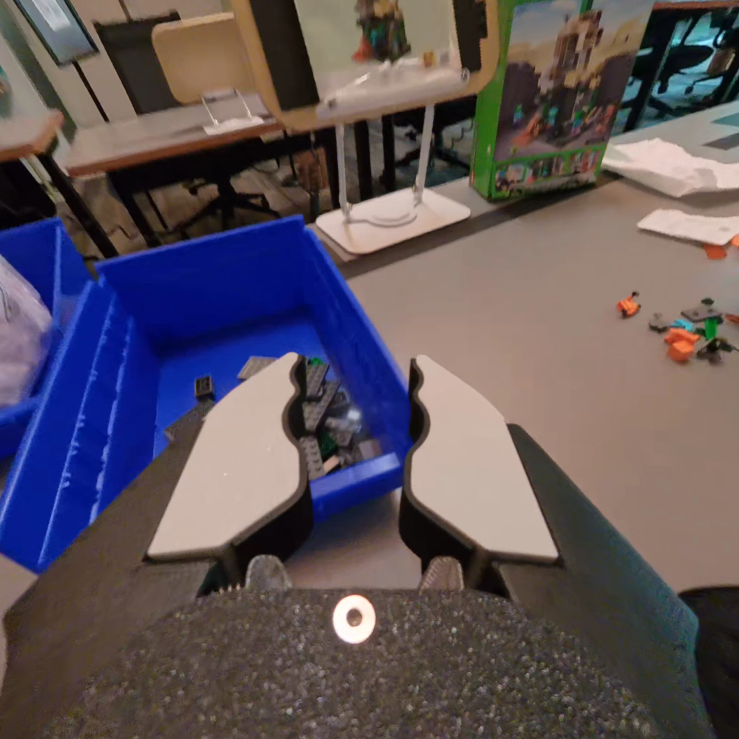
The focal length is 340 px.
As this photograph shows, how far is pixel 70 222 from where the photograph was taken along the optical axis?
270.7 centimetres

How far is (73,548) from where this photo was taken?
58 millimetres

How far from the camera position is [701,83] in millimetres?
3593

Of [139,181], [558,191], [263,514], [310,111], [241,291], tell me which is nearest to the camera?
[263,514]

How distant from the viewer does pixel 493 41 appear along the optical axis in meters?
0.492

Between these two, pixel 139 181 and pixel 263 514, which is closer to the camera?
pixel 263 514

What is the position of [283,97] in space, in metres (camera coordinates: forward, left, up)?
(0.419, 0.105, 0.322)

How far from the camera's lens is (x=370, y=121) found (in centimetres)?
394.6

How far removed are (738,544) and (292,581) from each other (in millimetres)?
284

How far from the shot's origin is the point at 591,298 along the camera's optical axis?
0.400m

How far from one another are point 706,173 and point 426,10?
44.9 centimetres

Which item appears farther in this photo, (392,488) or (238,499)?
(392,488)

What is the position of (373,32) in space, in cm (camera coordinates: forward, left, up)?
(42.9, -0.1, 40.3)

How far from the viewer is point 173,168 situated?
141.3 centimetres

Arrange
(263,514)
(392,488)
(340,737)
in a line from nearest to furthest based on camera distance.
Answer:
(340,737), (263,514), (392,488)

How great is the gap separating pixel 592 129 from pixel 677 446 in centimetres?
53.4

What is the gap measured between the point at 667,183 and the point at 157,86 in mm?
2419

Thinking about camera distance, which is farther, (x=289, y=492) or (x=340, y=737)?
(x=289, y=492)

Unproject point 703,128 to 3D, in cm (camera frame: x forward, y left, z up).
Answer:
(81.2, -74.1, 53.4)

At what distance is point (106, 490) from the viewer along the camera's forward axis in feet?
0.733

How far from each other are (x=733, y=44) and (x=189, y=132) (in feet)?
14.412

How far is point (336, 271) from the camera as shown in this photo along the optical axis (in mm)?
288

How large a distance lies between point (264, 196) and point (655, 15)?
298.6 cm
